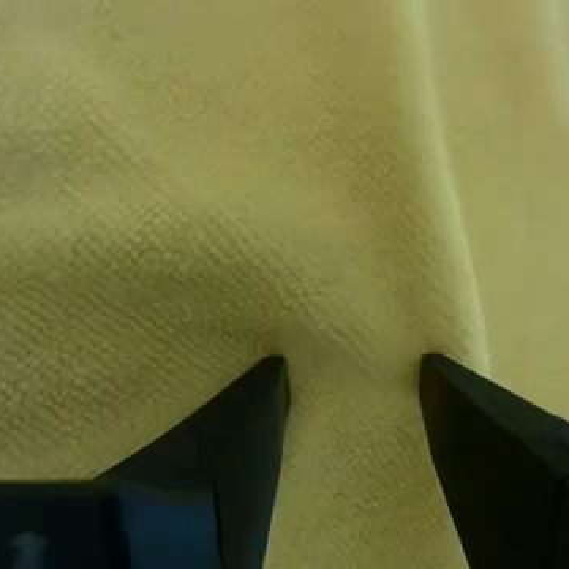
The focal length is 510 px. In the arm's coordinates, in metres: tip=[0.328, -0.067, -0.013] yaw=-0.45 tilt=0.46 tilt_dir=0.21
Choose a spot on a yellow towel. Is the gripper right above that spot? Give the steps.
Yellow towel: at (139, 192)
Going straight down, the gripper lands at: (347, 379)
Gap right in the image ≈ -0.042 m
Gap up in the image ≈ 0.038 m
Image right, in the arm's axes = (cos(yaw), sin(yaw)) = (cos(-0.45), sin(-0.45)) = (0.900, -0.435)
Image up, in the arm's axes = (-sin(yaw), cos(yaw)) = (0.435, 0.900)
Move = gap right × image right + gap up × image up = -0.042 × (0.900, -0.435) + 0.038 × (0.435, 0.900) = (-0.021, 0.052) m
Goal = tip + move = (0.328, -0.067) + (-0.021, 0.052) = (0.307, -0.015) m
Length of the move = √((-0.021)² + 0.052²) = 0.056 m
Lined up (within 0.02 m)? 0.056 ≥ 0.02, so no
